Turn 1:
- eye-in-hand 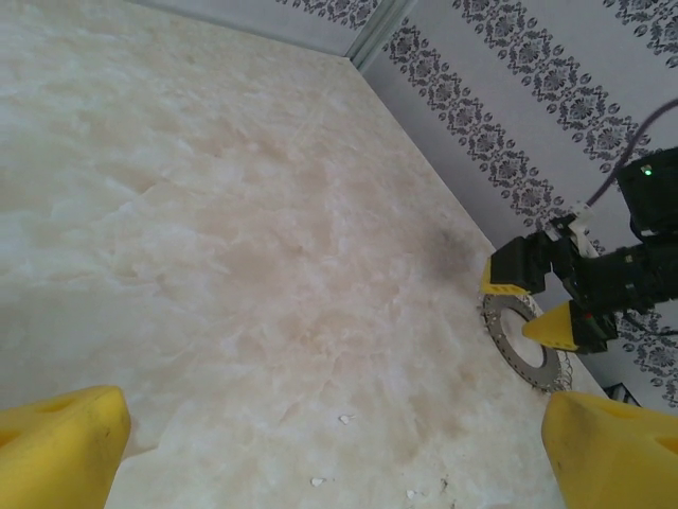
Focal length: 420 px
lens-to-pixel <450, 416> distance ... 378 millimetres
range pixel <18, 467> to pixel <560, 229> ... 500 millimetres
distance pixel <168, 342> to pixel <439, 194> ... 489 millimetres
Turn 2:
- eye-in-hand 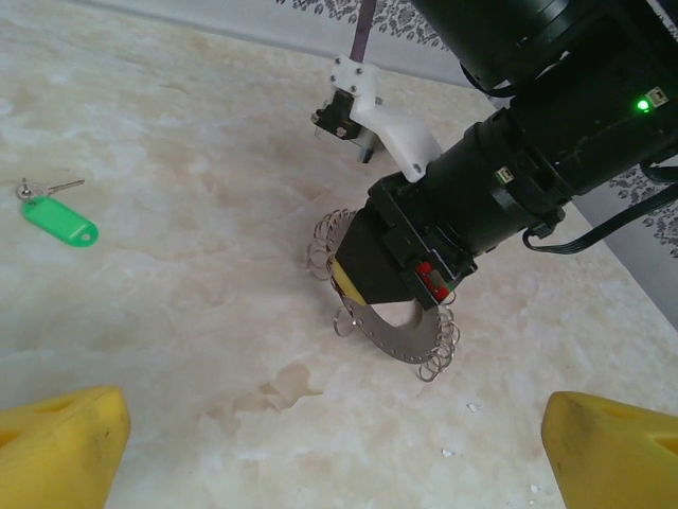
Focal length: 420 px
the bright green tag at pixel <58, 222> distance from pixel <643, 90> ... 322 millimetres
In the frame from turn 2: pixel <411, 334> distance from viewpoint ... 343 millimetres
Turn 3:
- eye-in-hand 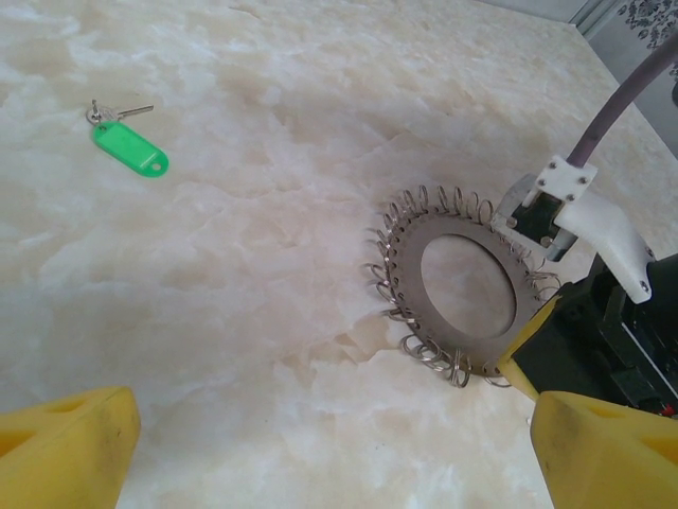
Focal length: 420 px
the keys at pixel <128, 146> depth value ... 256 millimetres
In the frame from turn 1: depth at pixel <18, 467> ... 64 millimetres
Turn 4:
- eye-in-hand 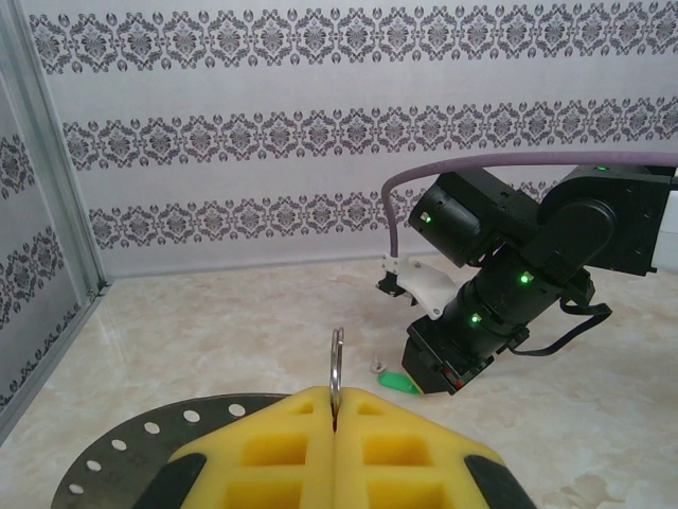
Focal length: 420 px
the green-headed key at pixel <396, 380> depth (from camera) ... 449 millimetres
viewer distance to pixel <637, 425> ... 389 millimetres
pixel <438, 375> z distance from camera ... 361 millimetres
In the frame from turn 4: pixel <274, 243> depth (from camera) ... 719 millimetres
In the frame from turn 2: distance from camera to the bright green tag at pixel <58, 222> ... 273 millimetres
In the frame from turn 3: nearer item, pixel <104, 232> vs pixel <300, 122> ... pixel <104, 232>
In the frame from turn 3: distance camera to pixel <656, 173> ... 539 millimetres
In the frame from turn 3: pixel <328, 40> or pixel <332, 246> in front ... pixel <332, 246>
